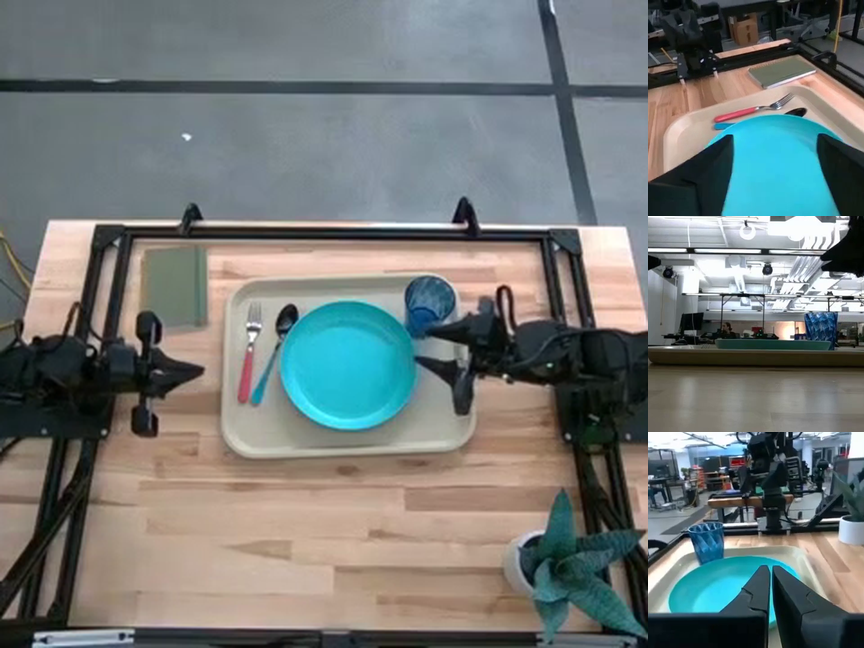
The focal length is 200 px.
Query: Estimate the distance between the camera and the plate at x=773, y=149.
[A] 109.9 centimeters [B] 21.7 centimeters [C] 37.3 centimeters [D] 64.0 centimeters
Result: [C]
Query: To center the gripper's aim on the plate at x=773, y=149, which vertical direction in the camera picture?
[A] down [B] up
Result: [A]
